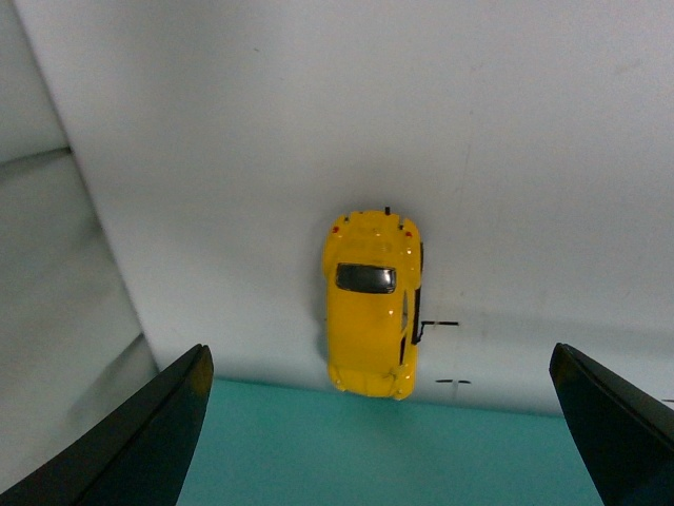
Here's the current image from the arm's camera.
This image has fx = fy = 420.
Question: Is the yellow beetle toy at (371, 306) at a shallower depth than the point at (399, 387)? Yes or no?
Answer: yes

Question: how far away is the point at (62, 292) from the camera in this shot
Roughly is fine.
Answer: ~22 centimetres

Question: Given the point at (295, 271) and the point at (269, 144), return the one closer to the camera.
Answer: the point at (269, 144)

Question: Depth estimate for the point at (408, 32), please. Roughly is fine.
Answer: ~16 centimetres

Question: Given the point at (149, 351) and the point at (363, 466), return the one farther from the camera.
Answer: the point at (149, 351)

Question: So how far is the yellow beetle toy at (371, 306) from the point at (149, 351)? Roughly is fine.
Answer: ~19 centimetres

